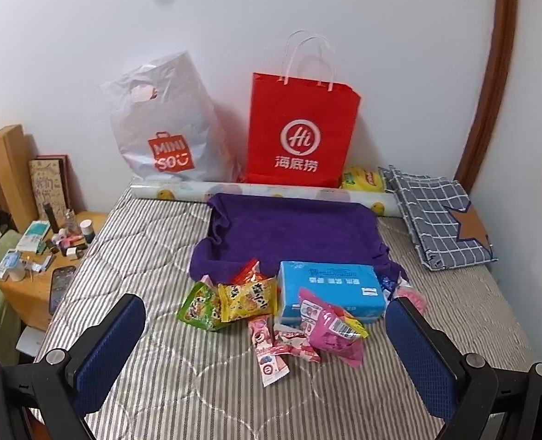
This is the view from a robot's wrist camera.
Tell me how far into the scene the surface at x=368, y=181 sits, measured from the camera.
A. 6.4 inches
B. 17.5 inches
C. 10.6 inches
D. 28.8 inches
D
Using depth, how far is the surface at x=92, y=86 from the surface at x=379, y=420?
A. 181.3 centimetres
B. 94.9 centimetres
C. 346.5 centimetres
B
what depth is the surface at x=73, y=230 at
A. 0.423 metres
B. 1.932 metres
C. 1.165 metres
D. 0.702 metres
D
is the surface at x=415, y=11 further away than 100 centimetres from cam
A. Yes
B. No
B
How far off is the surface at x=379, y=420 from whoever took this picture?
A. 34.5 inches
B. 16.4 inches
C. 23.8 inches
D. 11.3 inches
D
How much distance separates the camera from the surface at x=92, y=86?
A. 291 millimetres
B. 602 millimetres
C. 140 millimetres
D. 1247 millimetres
B
